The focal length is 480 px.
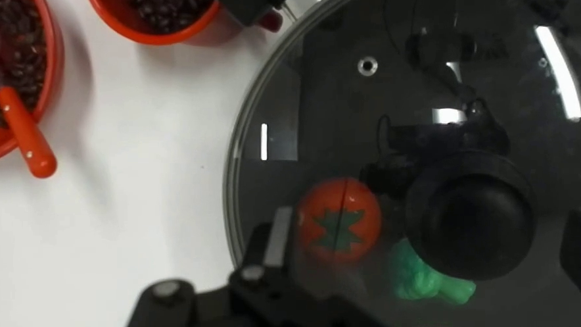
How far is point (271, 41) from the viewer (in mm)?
356

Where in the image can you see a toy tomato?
(340, 220)

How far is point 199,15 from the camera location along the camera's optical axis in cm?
32.9

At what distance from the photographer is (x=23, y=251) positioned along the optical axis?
425mm

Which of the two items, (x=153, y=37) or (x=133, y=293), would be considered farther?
(x=133, y=293)

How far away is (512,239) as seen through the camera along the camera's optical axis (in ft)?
0.638

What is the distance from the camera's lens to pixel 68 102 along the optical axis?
0.397m

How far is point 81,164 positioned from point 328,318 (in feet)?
1.168

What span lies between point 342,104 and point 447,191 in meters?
0.074

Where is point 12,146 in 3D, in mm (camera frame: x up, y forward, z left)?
(11, 347, 186)

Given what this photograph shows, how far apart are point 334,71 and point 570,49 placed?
0.373 feet

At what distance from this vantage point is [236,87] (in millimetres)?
367

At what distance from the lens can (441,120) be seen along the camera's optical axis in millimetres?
233

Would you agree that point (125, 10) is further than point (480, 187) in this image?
Yes

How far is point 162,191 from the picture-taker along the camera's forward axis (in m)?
0.392

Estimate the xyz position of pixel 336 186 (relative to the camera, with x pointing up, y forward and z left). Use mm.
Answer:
(-12, 252, -25)
